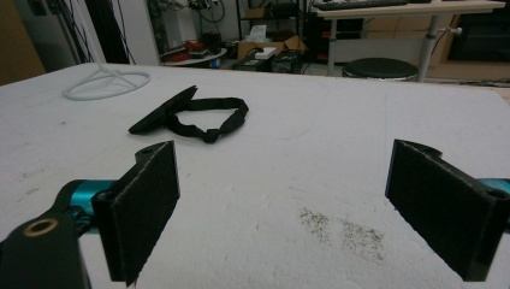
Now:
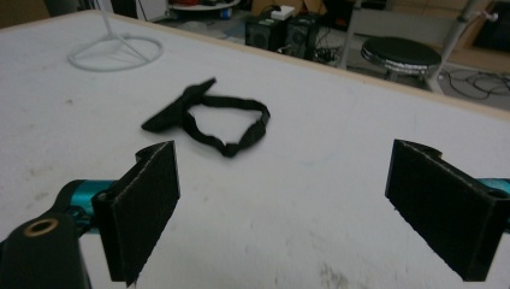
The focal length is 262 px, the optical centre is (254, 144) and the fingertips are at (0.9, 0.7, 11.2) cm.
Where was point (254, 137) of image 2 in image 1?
[233, 124]
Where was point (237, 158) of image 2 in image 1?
[218, 142]
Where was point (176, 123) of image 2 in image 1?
[161, 124]
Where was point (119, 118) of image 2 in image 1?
[108, 128]
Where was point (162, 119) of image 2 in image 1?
[147, 122]
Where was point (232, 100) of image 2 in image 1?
[212, 101]
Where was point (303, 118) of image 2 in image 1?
[280, 108]
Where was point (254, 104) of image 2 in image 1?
[232, 101]
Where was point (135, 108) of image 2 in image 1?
[123, 120]
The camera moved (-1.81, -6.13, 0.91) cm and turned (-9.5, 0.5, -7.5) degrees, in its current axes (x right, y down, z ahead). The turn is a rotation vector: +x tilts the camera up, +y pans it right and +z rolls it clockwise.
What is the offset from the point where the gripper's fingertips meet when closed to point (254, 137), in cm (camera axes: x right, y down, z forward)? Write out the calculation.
In image 1: (233, 124)
Lens distortion: small
With the camera's turn undone = (233, 124) rotated by (9.5, -0.5, 7.5) degrees = (236, 77)
Disparity in y = 77 − 137 = -60 px
Pixels from centre = 77 − 144 = -67 px
Depth = (focal length × move down − pixels from centre × move ahead) / disparity = (262 × (-6.13) − (-67) × 0.91) / (-60) = (-1606.06 − (-60.97)) / (-60) = -1545.09 / (-60) = 25.8 cm
Right of the camera = (x − centre x) × depth / focal length = (254 − 254) × 25.8 / 262 = 0.0 cm
Down from the camera = (y − centre y) × depth / focal length = (137 − 144) × 25.8 / 262 = -0.7 cm
From the fingertips = (right, down, depth) − fingertips = (0.0, -0.7, 25.8) − (0.9, 0.7, 11.2) = (-0.9, -1.4, 14.6) cm
Between the fingers? no
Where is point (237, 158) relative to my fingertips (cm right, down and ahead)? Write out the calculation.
In image 1: (218, 142)
Lens distortion: small
With the camera's turn undone = (218, 142) rotated by (9.5, -0.5, 7.5) degrees = (219, 93)
Disparity in y = 93 − 158 = -65 px
Pixels from centre = 93 − 144 = -51 px
Depth = (focal length × move down − pixels from centre × move ahead) / disparity = (262 × (-6.13) − (-51) × 0.91) / (-65) = (-1606.06 − (-46.41)) / (-65) = -1559.65 / (-65) = 24.0 cm
Right of the camera = (x − centre x) × depth / focal length = (237 − 254) × 24.0 / 262 = -1.6 cm
Down from the camera = (y − centre y) × depth / focal length = (158 − 144) × 24.0 / 262 = 1.3 cm
From the fingertips = (right, down, depth) − fingertips = (-1.6, 1.3, 24.0) − (0.9, 0.7, 11.2) = (-2.5, 0.6, 12.8) cm
Between the fingers? no
